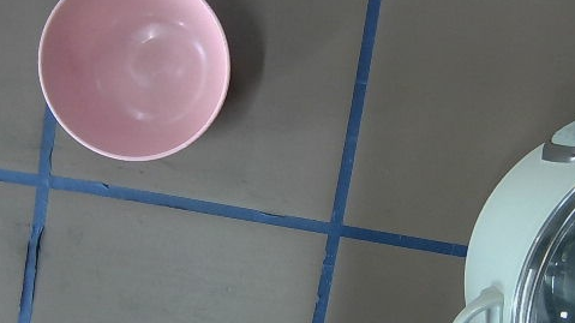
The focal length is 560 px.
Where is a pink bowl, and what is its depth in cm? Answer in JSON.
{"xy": [135, 58], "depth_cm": 43.4}
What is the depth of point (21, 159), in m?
0.452
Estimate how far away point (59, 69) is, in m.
0.401
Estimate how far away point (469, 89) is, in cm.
44.7
